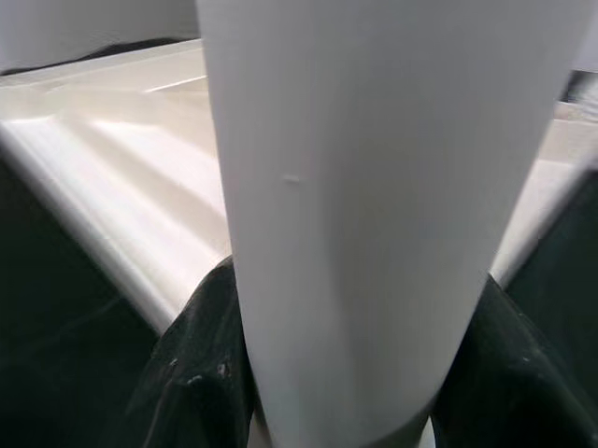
1. Estimate how far the surface at [270, 354] lies from the surface at [273, 434] in the physical scene.
Roughly 0.017 m
2. Estimate how far from the lens the surface at [226, 427] is.
Roughly 0.056 m
3. Please tell me the depth of the surface at [383, 375] as seen from the camera.
Roughly 0.056 m
4. How much distance lies between the surface at [383, 375] and the surface at [226, 427], point to point?
Roughly 0.025 m
5. Quick one: depth of the surface at [428, 80]?
Roughly 0.047 m
6. Work out how far the surface at [270, 354] is from the camera's viewpoint.
Roughly 0.060 m
7. I want to know how far the surface at [452, 131] is from the camera.
Roughly 0.050 m
